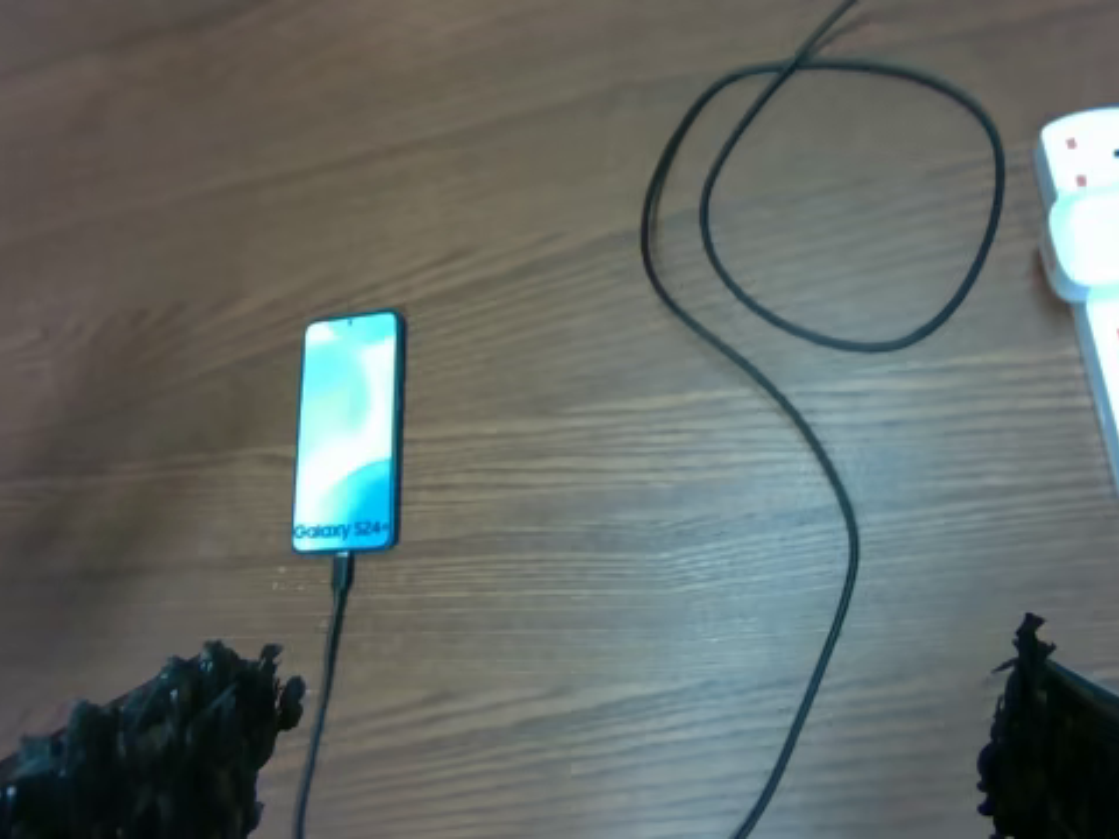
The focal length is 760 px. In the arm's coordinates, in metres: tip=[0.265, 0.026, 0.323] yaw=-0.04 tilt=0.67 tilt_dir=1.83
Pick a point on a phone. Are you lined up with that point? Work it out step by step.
Phone: pixel (348, 462)
Where the gripper would land if lowered straight down: (781, 605)
Error right in the picture ≈ -0.274 m
Error up in the picture ≈ 0.085 m
Picture right, in the arm's axes = (cos(yaw), sin(yaw)) = (cos(-0.04), sin(-0.04)) = (0.999, -0.040)
Picture up, in the arm's axes = (-sin(yaw), cos(yaw)) = (0.040, 0.999)
Move = error right · picture right + error up · picture up = -0.274 · (0.999, -0.040) + 0.085 · (0.040, 0.999) = (-0.270, 0.096) m
Target = tip + move = (0.265, 0.026) + (-0.270, 0.096) = (-0.005, 0.122) m
Length of the move = √((-0.270)² + 0.096²) = 0.287 m
Lined up (within 0.02 m)? 0.287 ≥ 0.02, so no
